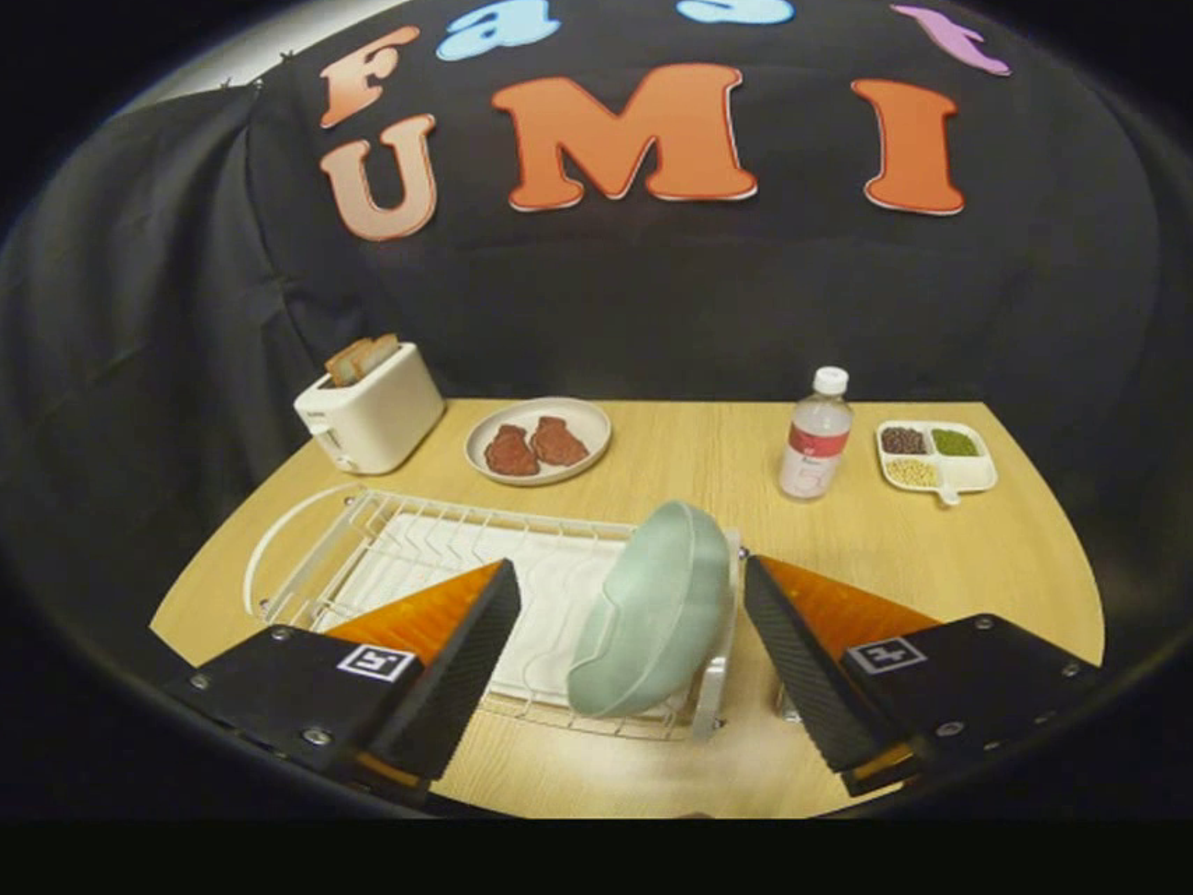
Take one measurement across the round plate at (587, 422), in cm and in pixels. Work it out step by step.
True size: about 21.8 cm
Edges: (467, 456), (611, 427)
Size in pixels = sqrt((611 - 467)^2 + (456 - 427)^2) = 147 px
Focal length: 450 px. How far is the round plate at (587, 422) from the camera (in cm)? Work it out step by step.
Distance from the camera = focal length * true size / size in pixels = 450 * 21.8 / 147 = 66.7 cm
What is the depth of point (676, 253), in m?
0.607
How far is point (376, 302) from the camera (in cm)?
78.1
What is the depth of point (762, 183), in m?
0.513
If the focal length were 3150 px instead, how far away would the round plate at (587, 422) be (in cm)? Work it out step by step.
Distance from the camera = focal length * true size / size in pixels = 3150 * 21.8 / 147 = 467.1 cm
